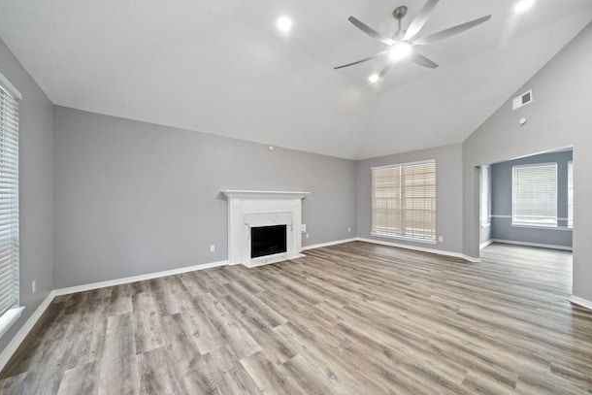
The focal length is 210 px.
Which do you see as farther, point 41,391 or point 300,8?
point 300,8

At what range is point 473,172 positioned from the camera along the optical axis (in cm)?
461

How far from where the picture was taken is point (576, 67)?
280cm

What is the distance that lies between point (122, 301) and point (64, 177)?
196 centimetres

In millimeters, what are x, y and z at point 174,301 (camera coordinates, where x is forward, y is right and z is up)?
(2746, -1623, -1380)

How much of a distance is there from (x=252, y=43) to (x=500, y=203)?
322 inches

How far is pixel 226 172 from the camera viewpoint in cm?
441

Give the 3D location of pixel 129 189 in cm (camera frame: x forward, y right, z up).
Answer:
(340, -275, 12)

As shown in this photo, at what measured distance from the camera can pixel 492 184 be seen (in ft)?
22.2

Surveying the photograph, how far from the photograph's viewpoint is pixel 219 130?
13.8 feet

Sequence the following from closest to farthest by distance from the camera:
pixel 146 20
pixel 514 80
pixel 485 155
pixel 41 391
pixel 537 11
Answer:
1. pixel 41 391
2. pixel 146 20
3. pixel 537 11
4. pixel 514 80
5. pixel 485 155

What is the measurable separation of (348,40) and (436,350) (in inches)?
147

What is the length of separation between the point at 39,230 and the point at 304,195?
449 centimetres

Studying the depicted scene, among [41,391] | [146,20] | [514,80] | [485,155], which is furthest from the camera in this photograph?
[485,155]

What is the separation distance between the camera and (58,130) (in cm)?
291

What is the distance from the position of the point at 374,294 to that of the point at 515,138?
3.62 m

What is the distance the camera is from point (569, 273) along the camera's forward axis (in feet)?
12.6

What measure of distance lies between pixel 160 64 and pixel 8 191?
215 cm

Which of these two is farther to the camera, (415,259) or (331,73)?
(415,259)

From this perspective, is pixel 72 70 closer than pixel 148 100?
Yes

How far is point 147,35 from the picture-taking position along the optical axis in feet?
7.72

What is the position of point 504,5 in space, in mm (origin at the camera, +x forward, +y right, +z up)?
(2514, 2399, 2219)

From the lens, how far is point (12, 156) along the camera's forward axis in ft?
6.34
